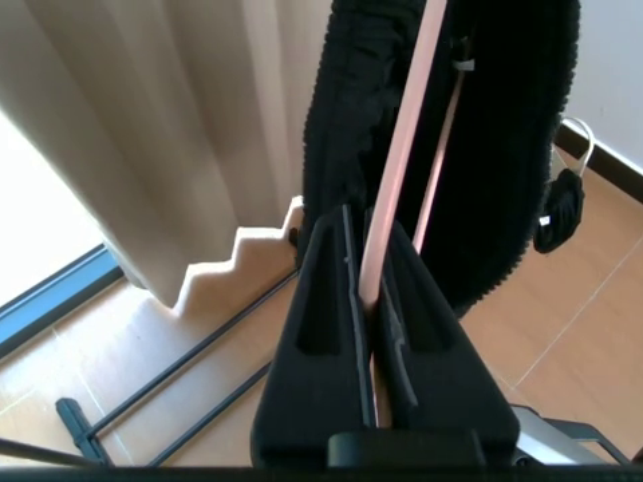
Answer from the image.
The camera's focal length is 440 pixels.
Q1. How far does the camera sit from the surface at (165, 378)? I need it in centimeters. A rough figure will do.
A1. Somewhere near 113 cm.

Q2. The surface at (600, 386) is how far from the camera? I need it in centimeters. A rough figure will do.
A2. That's 112 cm.

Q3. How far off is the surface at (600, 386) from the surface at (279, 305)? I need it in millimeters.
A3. About 879 mm, straight-line.

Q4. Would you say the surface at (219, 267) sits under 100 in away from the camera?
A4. Yes.

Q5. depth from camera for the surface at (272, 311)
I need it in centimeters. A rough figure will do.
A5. Maybe 123 cm.

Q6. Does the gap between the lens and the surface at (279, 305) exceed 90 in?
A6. No.

